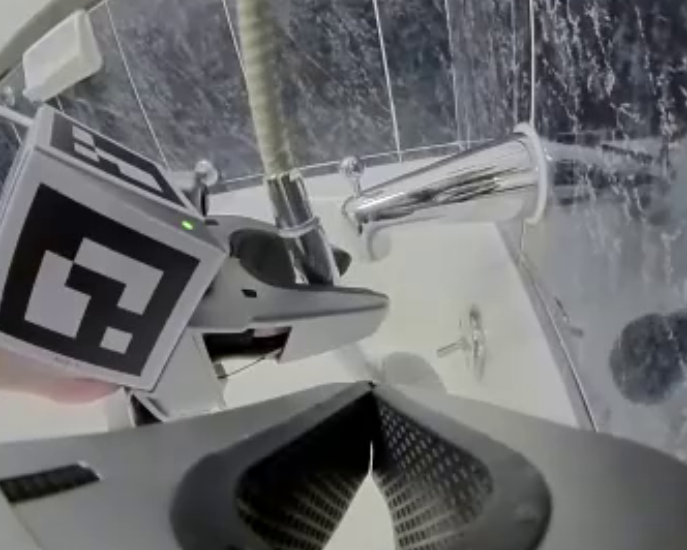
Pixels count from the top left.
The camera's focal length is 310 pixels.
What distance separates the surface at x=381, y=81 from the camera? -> approx. 16.9 inches
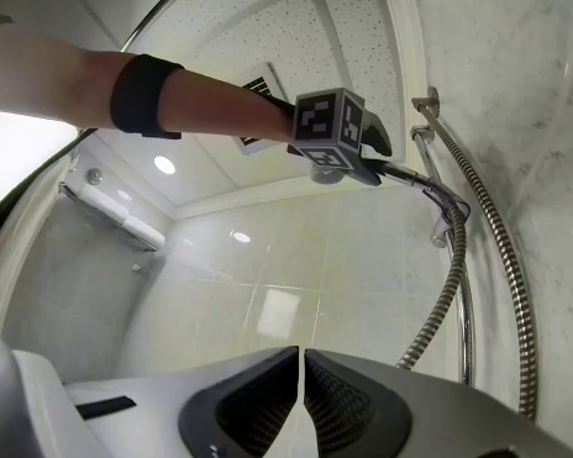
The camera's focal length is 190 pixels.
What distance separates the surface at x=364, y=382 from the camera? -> approx. 2.3 inches
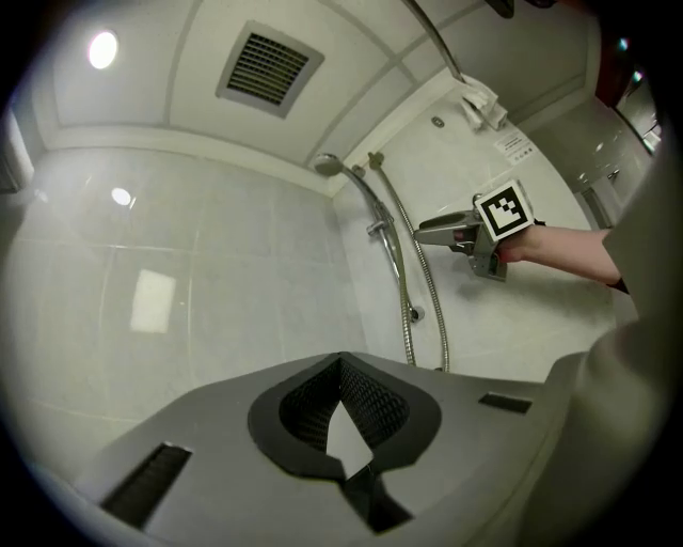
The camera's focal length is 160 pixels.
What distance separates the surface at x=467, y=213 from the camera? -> approx. 9.2 inches
